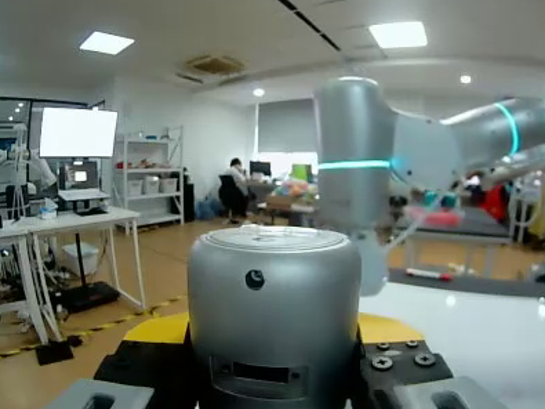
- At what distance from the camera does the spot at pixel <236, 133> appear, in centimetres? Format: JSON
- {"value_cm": 588.4}
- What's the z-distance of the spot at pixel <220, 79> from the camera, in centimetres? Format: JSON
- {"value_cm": 478.8}
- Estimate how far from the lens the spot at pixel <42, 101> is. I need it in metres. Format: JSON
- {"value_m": 3.853}
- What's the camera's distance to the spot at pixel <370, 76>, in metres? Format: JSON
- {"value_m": 4.026}
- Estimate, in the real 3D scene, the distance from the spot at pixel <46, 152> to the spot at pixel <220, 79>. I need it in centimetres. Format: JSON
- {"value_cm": 378.8}
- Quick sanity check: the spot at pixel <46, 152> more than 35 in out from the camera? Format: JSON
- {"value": true}
